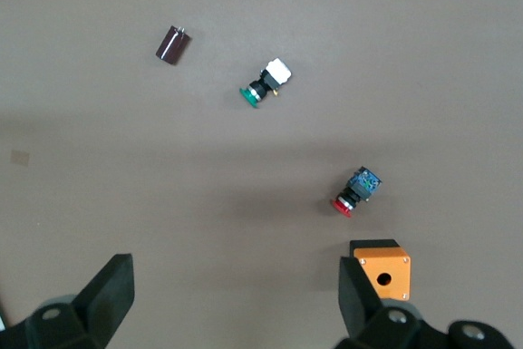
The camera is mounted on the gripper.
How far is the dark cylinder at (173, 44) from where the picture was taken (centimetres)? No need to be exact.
I'd estimate 52 cm.
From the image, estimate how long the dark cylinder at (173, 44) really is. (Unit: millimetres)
Estimated 54 mm.
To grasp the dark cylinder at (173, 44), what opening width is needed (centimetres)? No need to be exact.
About 3 cm.
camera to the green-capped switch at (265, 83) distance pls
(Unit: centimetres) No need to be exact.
The green-capped switch at (265, 83) sits about 53 cm away.
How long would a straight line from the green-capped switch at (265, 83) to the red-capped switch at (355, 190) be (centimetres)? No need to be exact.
It comes to 22 cm.
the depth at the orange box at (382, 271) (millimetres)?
I'd say 524 mm.
